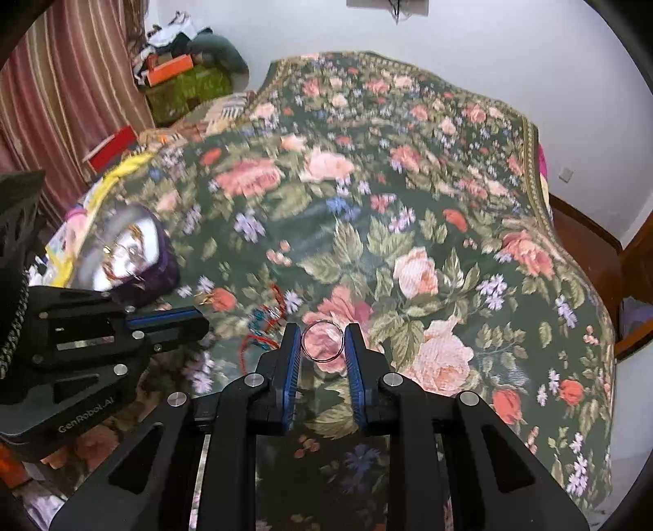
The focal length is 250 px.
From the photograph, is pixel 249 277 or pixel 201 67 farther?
pixel 201 67

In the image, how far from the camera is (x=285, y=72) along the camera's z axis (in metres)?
0.473

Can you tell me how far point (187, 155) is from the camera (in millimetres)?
268

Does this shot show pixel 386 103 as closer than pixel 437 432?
No

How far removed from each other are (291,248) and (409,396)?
13.1cm

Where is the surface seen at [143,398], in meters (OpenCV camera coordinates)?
(-0.119, 0.088, 0.125)

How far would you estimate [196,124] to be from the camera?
2.650 feet

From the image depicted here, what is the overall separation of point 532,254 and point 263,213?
21.3cm

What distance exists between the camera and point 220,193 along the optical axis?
0.201 metres

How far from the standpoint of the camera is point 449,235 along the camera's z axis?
0.167 meters

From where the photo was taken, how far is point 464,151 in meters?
0.407

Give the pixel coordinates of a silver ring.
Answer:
(323,341)

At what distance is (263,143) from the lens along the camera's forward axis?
0.779ft

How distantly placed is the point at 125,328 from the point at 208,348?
6.0 cm

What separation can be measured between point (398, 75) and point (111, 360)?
0.751 meters

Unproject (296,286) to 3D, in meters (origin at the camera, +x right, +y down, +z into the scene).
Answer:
(-0.015, 0.011, 0.171)

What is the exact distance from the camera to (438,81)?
1.500 feet

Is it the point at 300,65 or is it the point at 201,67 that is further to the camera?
the point at 201,67
